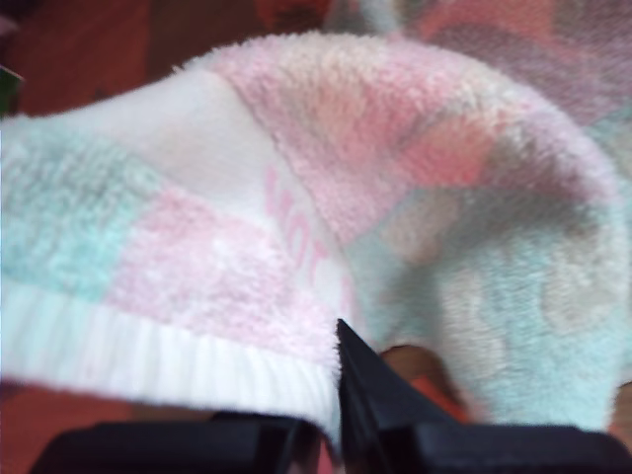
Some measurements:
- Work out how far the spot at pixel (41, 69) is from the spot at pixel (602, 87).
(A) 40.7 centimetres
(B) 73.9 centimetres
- A
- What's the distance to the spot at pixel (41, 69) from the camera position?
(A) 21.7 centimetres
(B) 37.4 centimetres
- B
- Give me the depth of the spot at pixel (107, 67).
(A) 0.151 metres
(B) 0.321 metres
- B
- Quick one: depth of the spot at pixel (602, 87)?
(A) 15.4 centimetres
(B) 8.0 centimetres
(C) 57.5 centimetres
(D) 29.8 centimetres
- A
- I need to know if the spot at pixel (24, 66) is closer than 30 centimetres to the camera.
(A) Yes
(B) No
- B
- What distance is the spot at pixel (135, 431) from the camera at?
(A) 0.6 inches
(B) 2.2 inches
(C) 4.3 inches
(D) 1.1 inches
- B
